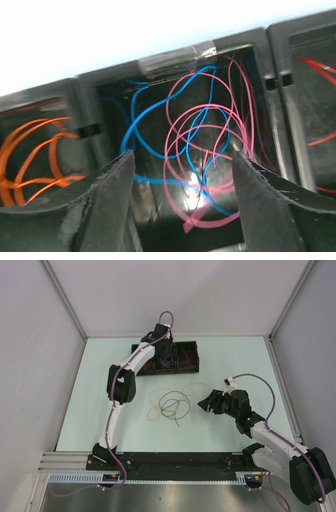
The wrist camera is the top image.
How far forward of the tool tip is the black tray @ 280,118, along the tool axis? roughly 0.016 metres
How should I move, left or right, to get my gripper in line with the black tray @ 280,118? right
